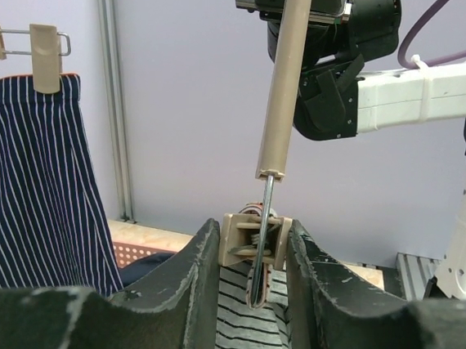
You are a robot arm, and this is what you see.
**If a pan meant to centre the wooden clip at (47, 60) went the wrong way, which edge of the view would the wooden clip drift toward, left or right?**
Left.

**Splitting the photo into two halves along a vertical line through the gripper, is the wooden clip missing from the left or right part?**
Right.

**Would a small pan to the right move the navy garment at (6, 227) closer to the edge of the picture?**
Yes.

